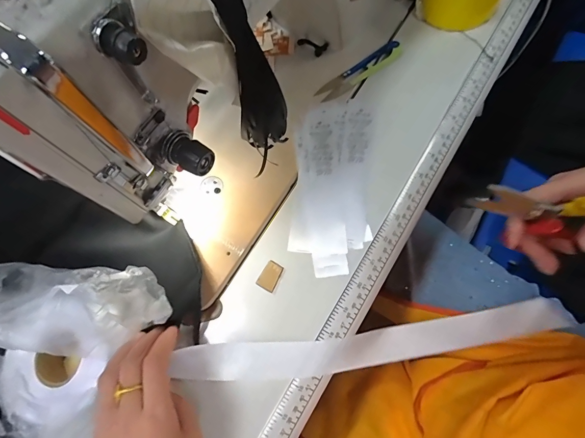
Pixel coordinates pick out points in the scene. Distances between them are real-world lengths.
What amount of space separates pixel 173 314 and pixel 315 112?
0.250m

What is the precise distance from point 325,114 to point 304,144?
0.138 feet

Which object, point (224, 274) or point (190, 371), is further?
point (224, 274)

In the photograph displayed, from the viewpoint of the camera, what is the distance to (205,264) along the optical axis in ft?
1.069

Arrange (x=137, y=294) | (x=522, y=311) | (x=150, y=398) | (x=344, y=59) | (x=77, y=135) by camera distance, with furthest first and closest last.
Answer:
(x=344, y=59), (x=522, y=311), (x=137, y=294), (x=150, y=398), (x=77, y=135)

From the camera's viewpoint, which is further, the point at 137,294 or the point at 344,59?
the point at 344,59

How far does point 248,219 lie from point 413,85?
0.743ft

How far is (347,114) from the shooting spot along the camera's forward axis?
1.208 ft

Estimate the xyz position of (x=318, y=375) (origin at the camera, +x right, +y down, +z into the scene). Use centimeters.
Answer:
(2.2, 13.6, 29.5)

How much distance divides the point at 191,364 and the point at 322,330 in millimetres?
114

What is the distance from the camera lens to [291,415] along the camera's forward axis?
0.285 meters

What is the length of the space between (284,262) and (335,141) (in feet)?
0.448

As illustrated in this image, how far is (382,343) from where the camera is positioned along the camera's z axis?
32.3cm

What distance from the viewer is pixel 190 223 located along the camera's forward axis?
0.341m

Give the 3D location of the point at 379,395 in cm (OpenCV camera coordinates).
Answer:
(10.9, 22.5, 43.5)

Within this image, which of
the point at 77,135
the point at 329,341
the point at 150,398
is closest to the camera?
the point at 77,135

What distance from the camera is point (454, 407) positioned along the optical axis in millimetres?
363

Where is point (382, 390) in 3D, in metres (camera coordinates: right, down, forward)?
(0.114, 0.219, 0.437)

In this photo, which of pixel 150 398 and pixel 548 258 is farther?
pixel 548 258

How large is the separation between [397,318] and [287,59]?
1.238 feet

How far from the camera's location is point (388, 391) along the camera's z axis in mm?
434

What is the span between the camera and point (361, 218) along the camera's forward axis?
32.7cm

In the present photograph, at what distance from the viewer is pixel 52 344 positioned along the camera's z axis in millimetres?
233
